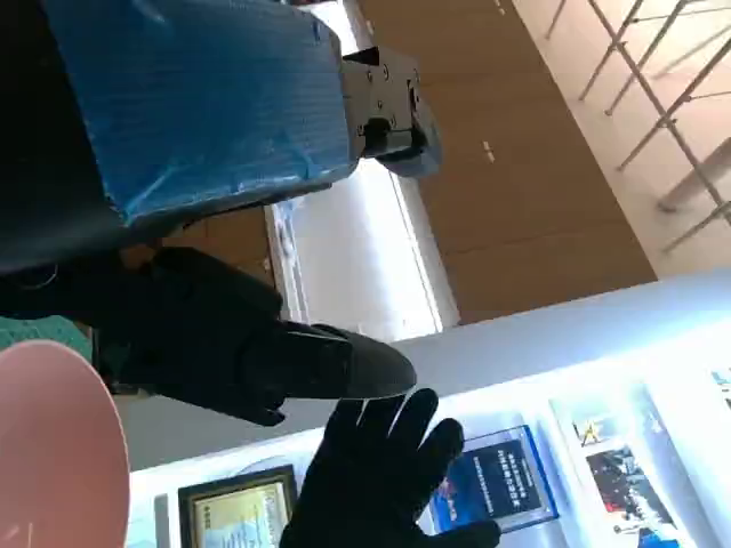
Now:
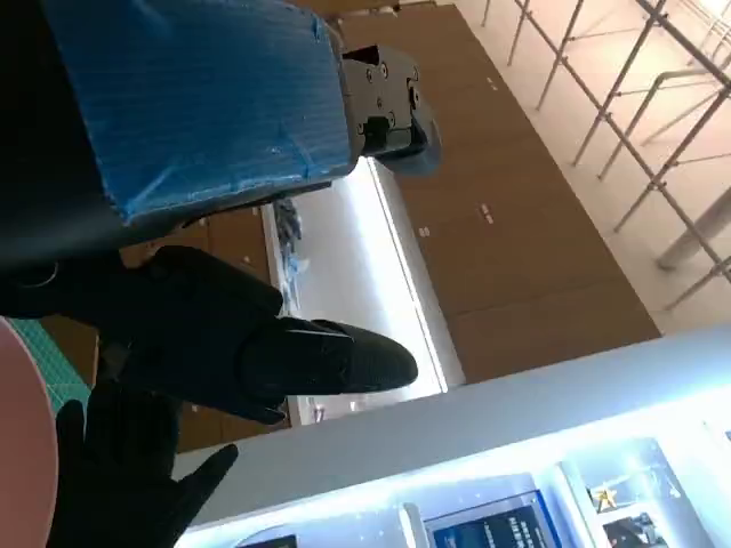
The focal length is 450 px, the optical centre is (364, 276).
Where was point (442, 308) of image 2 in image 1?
[439, 248]
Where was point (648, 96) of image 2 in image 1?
[666, 23]
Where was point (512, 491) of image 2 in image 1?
[501, 426]
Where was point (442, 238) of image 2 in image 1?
[443, 176]
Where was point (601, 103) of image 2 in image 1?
[615, 30]
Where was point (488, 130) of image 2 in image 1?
[493, 60]
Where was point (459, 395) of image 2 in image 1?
[453, 337]
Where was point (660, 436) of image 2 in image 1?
[649, 378]
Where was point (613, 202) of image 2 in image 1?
[620, 140]
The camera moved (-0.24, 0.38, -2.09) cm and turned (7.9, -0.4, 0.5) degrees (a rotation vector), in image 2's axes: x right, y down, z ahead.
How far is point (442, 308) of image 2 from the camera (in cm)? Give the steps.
Match in image 1: (439, 248)
Lens distortion: small
Without the rotation = (439, 248) rotated by (-7.9, 0.4, -0.5) degrees = (442, 309)
Parallax in y = 309 - 308 = 1 px, too small to triangulate
Depth by eye ≈ 183.2 cm
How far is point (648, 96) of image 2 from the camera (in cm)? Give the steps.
Match in image 1: (666, 23)
Lens distortion: small
Without the rotation = (666, 23) rotated by (-7.9, 0.4, -0.5) degrees = (649, 96)
Parallax in x = 649 - 648 = 1 px, too small to triangulate
Depth by eye ≈ 270.6 cm
